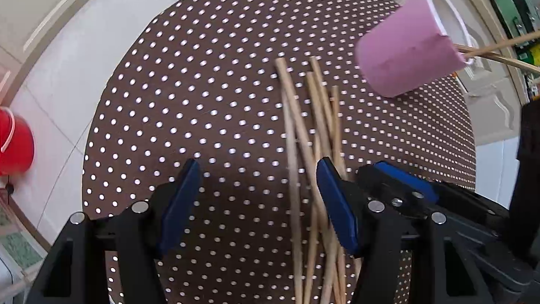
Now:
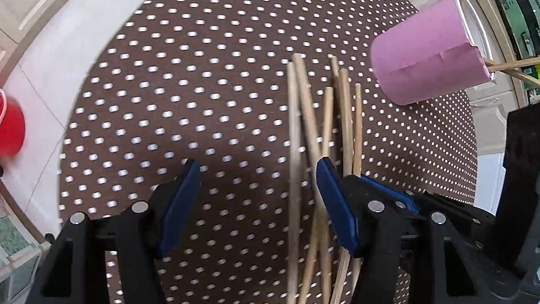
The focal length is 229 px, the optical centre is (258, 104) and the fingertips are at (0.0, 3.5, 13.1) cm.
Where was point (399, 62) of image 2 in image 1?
[380, 57]
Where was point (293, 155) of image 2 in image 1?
[288, 156]
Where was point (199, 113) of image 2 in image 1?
[201, 127]
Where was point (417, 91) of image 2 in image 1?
[400, 82]
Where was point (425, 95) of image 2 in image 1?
[409, 85]
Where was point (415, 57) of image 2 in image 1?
[392, 52]
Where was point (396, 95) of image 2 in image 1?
[382, 88]
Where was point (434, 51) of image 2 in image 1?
[409, 44]
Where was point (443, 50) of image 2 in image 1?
[418, 43]
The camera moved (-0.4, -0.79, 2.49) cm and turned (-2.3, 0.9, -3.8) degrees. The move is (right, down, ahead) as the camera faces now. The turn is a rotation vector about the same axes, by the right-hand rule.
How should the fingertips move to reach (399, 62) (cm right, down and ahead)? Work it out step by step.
Same point in image 1: (380, 57)
Lens distortion: too large to triangulate
Estimated depth: about 16.7 cm
Right of the camera: about 12.0 cm
Down from the camera: about -3.6 cm
From the fingertips = (right, down, depth) - fingertips = (12.0, -3.6, 16.7) - (0.0, 3.5, 13.1) = (12.0, -7.1, 3.6) cm
Between the fingers? no
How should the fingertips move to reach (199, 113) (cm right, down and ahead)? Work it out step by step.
Same point in image 1: (201, 127)
Lens distortion: small
With the camera's turn undone = (201, 127) rotated by (2.3, -0.9, 3.8) degrees = (196, 114)
Disparity in x = 196 - 199 = -3 px, too small to triangulate
Estimated depth: about 14.2 cm
Right of the camera = (x - centre x) * depth / focal length = (199 - 258) * 14.2 / 229 = -3.7 cm
Down from the camera = (y - centre y) * depth / focal length = (113 - 104) * 14.2 / 229 = 0.6 cm
From the fingertips = (right, down, depth) - fingertips = (-3.7, 0.6, 14.2) - (0.0, 3.5, 13.1) = (-3.7, -2.9, 1.1) cm
Between the fingers? no
